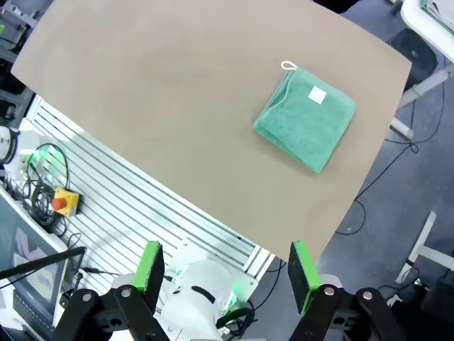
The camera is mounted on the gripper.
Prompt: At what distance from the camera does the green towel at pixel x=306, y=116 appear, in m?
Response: 0.509m

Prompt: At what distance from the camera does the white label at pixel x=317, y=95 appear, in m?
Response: 0.511m

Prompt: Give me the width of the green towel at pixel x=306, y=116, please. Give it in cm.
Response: 16.7cm

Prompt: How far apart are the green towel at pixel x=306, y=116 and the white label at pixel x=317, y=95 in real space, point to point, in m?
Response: 0.057m

